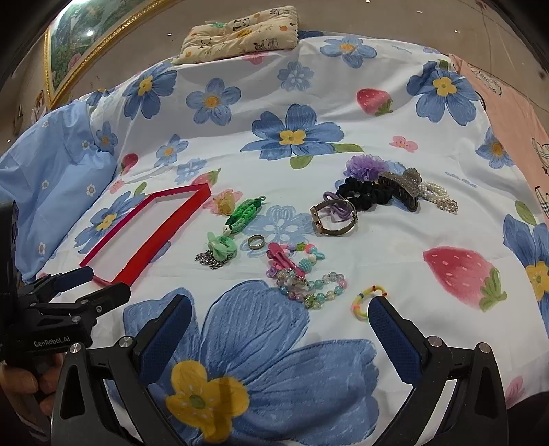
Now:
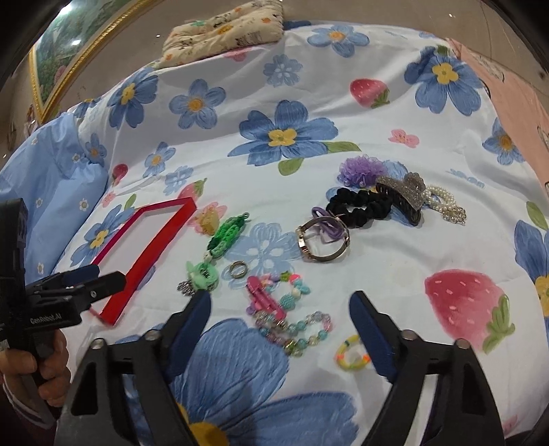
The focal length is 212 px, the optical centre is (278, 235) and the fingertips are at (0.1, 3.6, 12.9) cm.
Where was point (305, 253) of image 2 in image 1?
[318, 228]
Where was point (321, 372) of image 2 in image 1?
[339, 322]
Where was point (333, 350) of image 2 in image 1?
[349, 302]
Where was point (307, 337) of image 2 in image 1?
[325, 292]
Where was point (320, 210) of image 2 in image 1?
[331, 194]
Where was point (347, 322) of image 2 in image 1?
[360, 281]
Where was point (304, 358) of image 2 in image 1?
[323, 310]
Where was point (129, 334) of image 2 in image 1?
[142, 299]
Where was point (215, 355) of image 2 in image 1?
[237, 311]
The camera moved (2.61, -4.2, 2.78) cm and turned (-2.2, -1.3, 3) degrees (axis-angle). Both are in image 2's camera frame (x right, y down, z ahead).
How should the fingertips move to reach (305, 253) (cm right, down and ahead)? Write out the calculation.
Same point in image 1: (318, 228)
Lens distortion: small
With the camera's turn undone = (318, 228) rotated by (2.2, 1.3, -3) degrees = (322, 218)
Parallax in y = 218 − 253 = -35 px
Pixels from centre = 218 − 235 = -17 px
Depth = (focal length × move down − pixels from centre × move ahead) / parallax = (212 × (-4.2) − (-17) × 2.78) / (-35) = (-890.4 − (-47.26)) / (-35) = -843.14 / (-35) = 24.1 cm
Right of the camera = (x − centre x) × depth / focal length = (305 − 278) × 24.1 / 212 = 3.1 cm
Down from the camera = (y − centre y) × depth / focal length = (253 − 235) × 24.1 / 212 = 2.0 cm
Offset = (right, down, depth) − fingertips = (3.1, 2.0, 24.1) − (0.1, 3.6, 12.9) = (3.0, -1.6, 11.2) cm
Between the fingers? no
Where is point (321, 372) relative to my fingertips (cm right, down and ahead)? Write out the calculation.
Same point in image 1: (339, 322)
Lens distortion: too large to triangulate
Depth by eye ≈ 13.6 cm
Right of the camera ≈ 3.3 cm
Down from the camera ≈ 10.6 cm
Offset = (right, down, depth) − fingertips = (3.3, 10.6, 13.6) − (0.1, 3.6, 12.9) = (3.2, 7.0, 0.7) cm
Between the fingers? no
